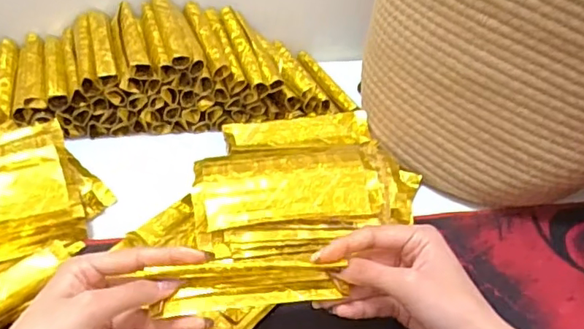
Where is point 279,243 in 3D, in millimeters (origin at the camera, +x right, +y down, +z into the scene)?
(-10, 63, 430)

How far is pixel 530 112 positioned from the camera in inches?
17.13

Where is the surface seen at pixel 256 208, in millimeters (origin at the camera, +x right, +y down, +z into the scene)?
(-28, 35, 435)

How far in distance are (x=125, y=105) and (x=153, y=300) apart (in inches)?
10.08

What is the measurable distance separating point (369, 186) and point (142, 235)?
192 millimetres

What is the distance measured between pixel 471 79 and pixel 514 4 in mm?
70

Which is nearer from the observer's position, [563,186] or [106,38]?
[563,186]

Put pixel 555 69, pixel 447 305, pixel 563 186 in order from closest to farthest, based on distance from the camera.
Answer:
pixel 447 305 → pixel 555 69 → pixel 563 186

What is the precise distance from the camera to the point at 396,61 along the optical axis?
521mm

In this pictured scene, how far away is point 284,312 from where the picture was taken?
1.319 feet

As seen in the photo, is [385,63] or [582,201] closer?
[582,201]

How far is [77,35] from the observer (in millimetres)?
580

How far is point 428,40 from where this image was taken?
0.483m

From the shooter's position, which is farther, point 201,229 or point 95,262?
point 201,229

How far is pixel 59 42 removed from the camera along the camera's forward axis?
59.5 cm

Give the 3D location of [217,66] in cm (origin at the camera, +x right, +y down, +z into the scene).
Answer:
(-7.4, -9.6, 53.5)

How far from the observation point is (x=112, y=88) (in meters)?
0.529

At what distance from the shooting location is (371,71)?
567 mm

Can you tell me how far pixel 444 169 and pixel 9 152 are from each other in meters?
0.379

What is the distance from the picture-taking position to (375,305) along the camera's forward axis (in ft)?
1.257

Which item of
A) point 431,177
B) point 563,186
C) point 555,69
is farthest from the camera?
point 431,177

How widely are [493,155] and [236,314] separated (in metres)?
0.253

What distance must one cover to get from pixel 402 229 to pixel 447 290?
5.1 centimetres
